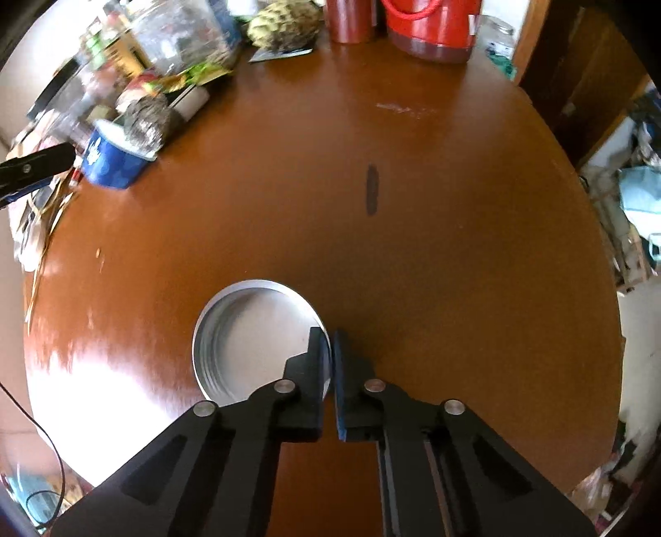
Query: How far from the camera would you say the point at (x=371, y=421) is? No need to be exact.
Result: 0.07 metres
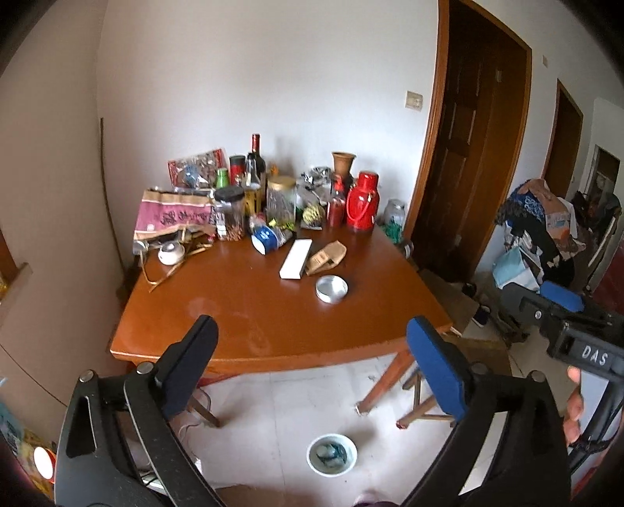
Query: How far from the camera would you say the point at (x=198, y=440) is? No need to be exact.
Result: 0.68 metres
